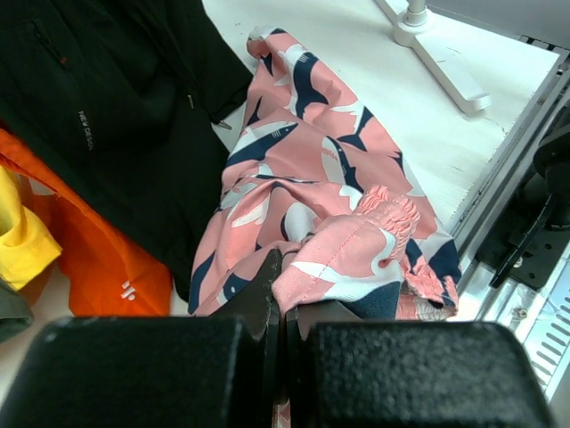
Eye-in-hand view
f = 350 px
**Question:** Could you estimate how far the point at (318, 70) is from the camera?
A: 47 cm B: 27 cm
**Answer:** A

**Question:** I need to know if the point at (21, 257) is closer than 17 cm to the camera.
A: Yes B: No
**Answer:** B

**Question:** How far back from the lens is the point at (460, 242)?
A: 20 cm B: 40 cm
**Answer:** B

